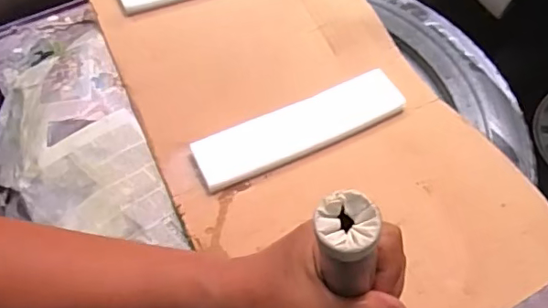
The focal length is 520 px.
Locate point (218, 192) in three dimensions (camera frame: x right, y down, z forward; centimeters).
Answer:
(-6.8, 4.7, 64.5)

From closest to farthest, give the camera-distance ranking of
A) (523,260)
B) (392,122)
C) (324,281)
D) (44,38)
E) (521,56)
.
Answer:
(324,281) < (523,260) < (392,122) < (44,38) < (521,56)

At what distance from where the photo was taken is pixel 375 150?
66.7 cm

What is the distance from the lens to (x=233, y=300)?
1.095 feet

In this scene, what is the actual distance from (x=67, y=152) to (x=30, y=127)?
2.58 inches

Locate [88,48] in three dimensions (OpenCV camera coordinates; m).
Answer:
(-0.258, -0.147, 0.726)

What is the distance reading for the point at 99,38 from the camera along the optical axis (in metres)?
0.741

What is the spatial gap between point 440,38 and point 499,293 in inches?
15.34

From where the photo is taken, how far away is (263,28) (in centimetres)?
78.5

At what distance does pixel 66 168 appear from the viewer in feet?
2.038

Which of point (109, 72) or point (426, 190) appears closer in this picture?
point (426, 190)

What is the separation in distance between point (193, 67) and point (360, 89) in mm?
249

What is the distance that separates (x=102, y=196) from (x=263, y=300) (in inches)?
13.69

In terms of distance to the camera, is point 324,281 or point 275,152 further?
point 275,152

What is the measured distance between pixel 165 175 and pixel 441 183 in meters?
0.345

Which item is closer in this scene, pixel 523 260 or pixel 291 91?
pixel 523 260

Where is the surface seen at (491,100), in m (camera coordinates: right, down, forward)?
(0.299, -0.073, 0.694)

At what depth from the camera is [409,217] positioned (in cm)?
60.4

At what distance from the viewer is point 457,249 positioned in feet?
1.890

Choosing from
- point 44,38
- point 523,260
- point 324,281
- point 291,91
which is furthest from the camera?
point 44,38

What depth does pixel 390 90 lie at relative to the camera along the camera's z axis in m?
0.715

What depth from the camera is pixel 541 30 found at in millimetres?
1319

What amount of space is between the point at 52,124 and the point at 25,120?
1.56 inches
